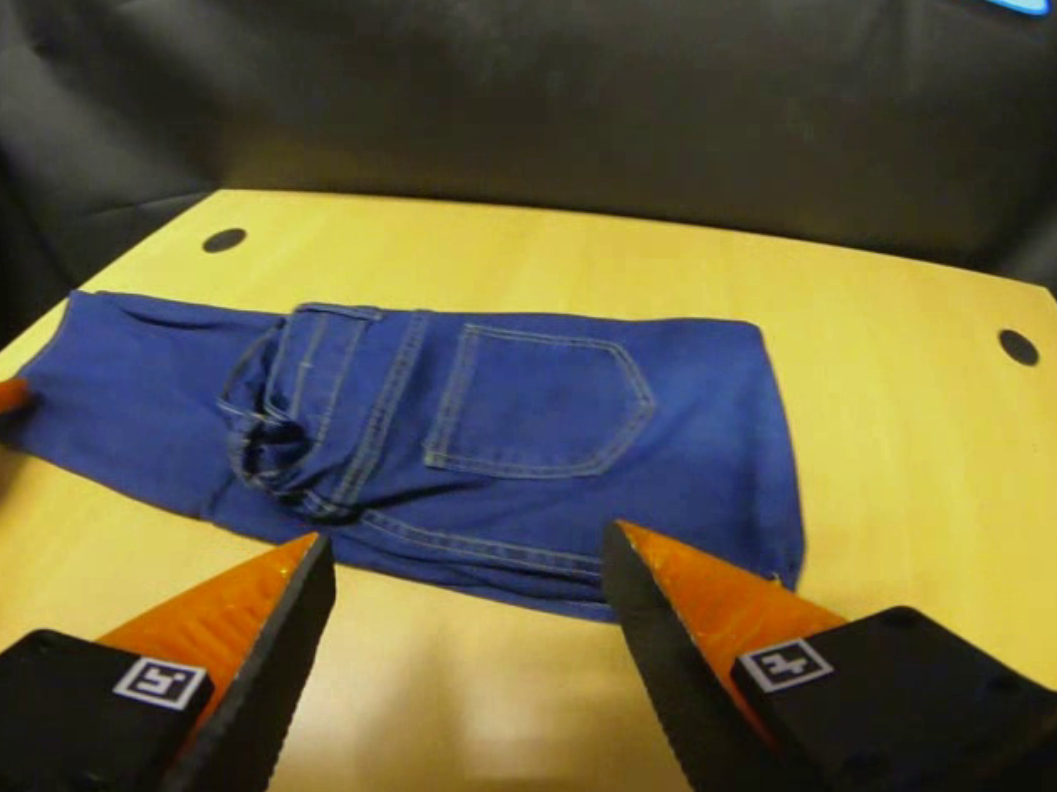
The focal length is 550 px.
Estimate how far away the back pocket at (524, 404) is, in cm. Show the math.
Physical size ≈ 13.2 cm
Endpoints: (442, 395), (647, 419)
Size in pixels = sqrt((647 - 442)^2 + (419 - 395)^2) = 206 px
Depth = focal length * physical size / size in pixels = 550 * 13.2 / 206 = 35.2 cm
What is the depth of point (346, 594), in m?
0.26
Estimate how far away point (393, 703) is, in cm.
20.6
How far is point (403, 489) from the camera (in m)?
0.30
